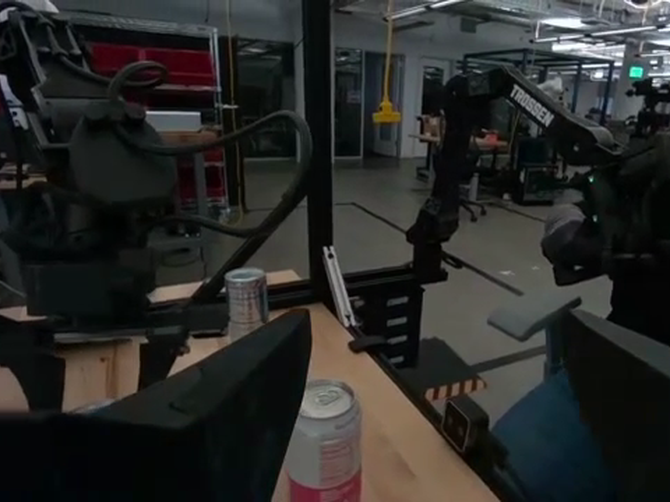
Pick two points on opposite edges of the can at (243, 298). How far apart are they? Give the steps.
True span ≈ 4.9 cm
Endpoints: (228, 300), (267, 297)
Apparent span = √((267 − 228)² + (300 − 297)²) = 39 px
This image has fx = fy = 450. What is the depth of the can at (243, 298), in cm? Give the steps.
Depth = focal length × true span / apparent span = 450 × 4.9 / 39 = 56.5 cm
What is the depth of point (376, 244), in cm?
393.6
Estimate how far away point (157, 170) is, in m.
0.311
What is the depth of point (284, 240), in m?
3.978
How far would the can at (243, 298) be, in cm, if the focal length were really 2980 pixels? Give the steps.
Depth = focal length × true span / apparent span = 2980 × 4.9 / 39 = 374.4 cm
